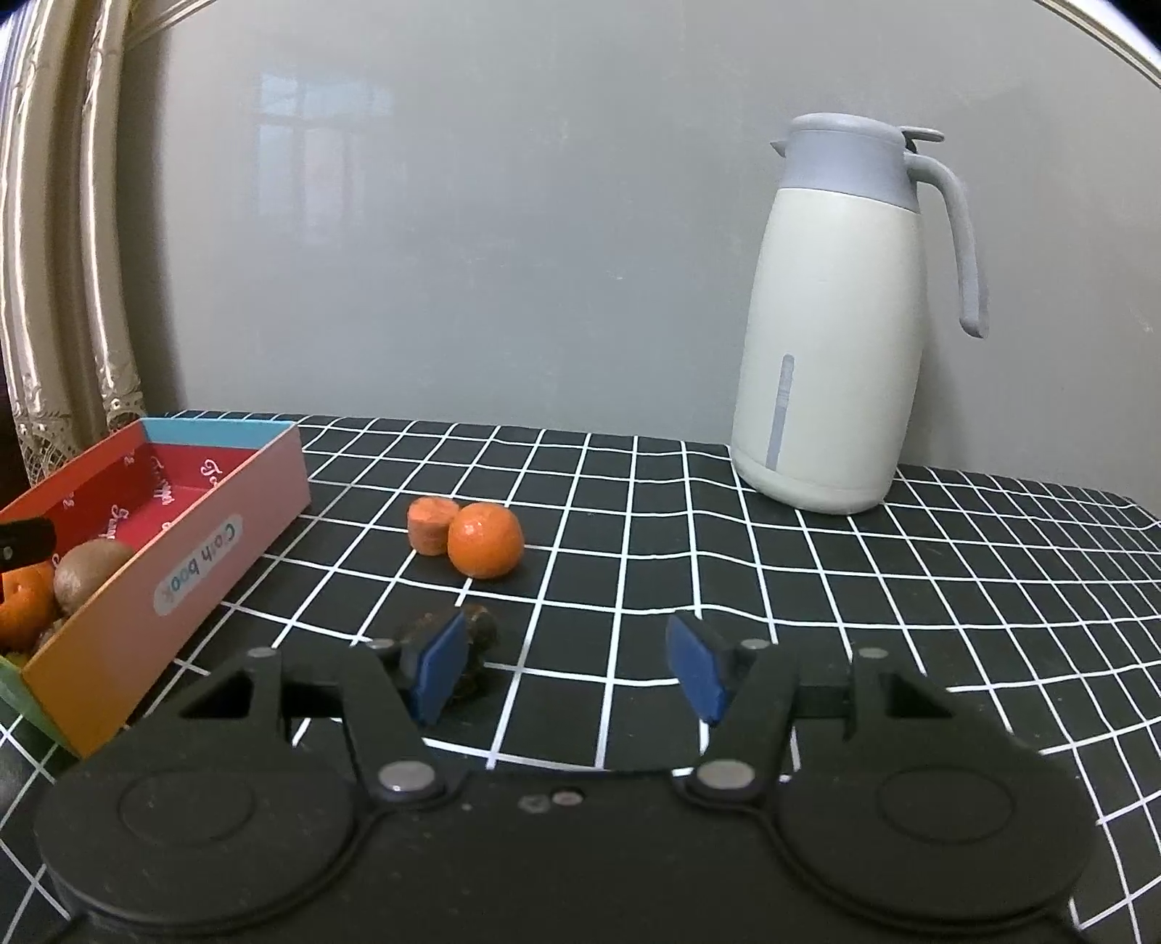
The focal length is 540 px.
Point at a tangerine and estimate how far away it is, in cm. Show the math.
Position in the image: (485, 539)
Edge pixels: (485, 502), (485, 579)
Apparent span = 579 − 502 = 77 px
Physical span ≈ 3.9 cm
Distance from the camera = focal length × physical span / apparent span = 540 × 3.9 / 77 = 27.4 cm
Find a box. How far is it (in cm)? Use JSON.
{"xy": [171, 470], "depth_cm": 34.1}
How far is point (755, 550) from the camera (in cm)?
30.6
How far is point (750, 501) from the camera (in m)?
0.357
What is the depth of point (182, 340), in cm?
53.1
